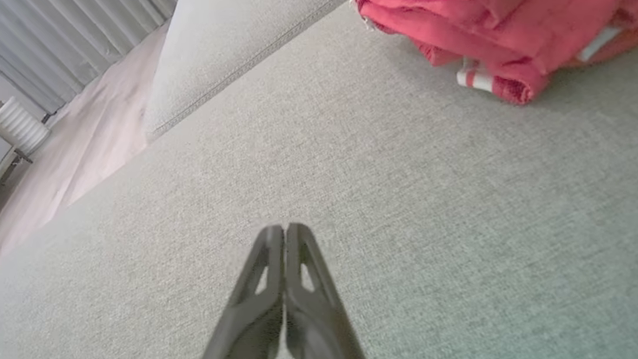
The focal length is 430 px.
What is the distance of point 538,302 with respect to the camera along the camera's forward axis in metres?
0.14

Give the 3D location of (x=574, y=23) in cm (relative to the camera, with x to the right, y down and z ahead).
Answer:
(9.5, -5.8, 16.9)

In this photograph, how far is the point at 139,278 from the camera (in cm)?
26.1

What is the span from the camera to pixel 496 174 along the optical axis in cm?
18.2

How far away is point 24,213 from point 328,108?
2.40 meters

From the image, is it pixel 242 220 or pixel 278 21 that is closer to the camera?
pixel 242 220

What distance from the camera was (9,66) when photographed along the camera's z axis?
3542 mm

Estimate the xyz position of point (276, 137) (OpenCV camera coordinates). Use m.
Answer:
(-0.028, -0.028, 0.286)

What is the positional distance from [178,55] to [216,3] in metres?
0.13

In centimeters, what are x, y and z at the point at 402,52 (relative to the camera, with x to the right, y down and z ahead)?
(5.1, -7.8, 27.6)

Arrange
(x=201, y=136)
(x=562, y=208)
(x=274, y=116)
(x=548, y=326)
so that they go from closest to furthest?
(x=548, y=326)
(x=562, y=208)
(x=274, y=116)
(x=201, y=136)

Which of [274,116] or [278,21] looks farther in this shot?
[278,21]

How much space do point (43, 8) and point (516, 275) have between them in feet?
13.76

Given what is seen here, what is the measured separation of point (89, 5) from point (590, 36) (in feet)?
13.21

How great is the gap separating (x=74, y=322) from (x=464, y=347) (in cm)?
25.0

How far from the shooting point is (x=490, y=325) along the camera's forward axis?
147 millimetres

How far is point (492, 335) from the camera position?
0.475 ft

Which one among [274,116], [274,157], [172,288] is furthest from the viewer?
[274,116]

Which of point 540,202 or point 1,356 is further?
point 1,356

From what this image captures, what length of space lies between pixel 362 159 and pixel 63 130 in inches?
130.48

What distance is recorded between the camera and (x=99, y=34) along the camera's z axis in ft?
11.62

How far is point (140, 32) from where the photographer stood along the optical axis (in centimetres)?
358.7

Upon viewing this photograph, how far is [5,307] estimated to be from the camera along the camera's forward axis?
35.3 cm
